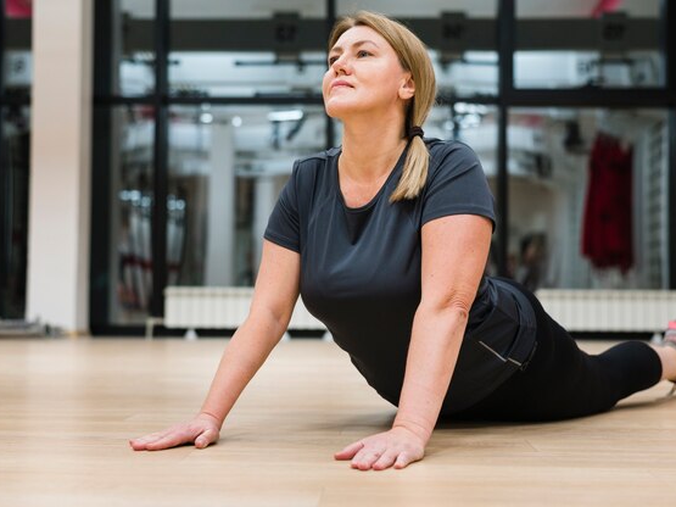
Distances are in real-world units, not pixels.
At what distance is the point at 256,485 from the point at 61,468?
0.34 meters

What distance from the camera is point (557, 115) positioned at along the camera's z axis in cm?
720

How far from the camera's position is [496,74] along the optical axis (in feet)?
23.6

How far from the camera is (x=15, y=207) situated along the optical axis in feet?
24.3

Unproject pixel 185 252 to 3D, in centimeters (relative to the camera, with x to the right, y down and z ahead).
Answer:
(-121, 0, 731)

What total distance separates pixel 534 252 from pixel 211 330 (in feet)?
8.58

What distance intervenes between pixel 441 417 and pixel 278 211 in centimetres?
61

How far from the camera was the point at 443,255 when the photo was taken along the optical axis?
4.90 feet

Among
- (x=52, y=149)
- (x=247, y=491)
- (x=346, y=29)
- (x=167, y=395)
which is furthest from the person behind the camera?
(x=52, y=149)

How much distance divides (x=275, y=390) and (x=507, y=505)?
175 centimetres

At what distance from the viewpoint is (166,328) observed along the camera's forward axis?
284 inches

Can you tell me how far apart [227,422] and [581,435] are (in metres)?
0.75

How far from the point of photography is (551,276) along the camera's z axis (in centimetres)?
716

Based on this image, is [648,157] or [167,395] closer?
[167,395]

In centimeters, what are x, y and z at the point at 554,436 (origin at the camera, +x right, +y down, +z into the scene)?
(41, 35, 174)

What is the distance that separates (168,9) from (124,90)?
2.43ft

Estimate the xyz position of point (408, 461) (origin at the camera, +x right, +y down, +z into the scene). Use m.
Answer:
(0.11, 0.31, 1.38)

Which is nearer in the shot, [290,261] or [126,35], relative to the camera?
[290,261]

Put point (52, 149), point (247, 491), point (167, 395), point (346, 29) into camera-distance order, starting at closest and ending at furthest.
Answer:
point (247, 491) → point (346, 29) → point (167, 395) → point (52, 149)

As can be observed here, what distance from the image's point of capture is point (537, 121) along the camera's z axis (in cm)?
722

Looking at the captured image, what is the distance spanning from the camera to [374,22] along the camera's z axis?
1588mm

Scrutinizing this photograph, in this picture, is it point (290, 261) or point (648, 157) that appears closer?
point (290, 261)

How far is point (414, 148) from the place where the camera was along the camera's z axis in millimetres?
1622
